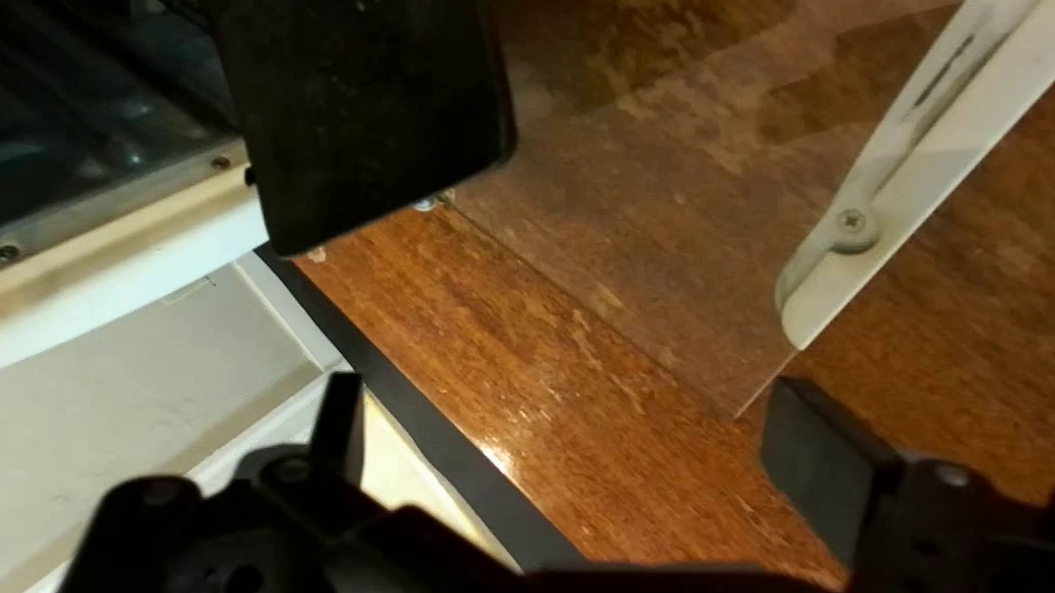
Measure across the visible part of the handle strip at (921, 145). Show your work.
Actual size ≈ 2.4 cm
Edges: (883, 118), (966, 177)
Apparent size = sqrt((966 - 883)^2 + (177 - 118)^2) = 102 px
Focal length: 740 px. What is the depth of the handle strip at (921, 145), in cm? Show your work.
Distance from the camera = focal length * actual size / apparent size = 740 * 2.4 / 102 = 17.4 cm
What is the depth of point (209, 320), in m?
1.917
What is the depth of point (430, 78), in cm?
16.3
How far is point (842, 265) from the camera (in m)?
0.189
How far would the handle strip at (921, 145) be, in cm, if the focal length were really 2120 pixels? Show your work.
Distance from the camera = focal length * actual size / apparent size = 2120 * 2.4 / 102 = 49.9 cm
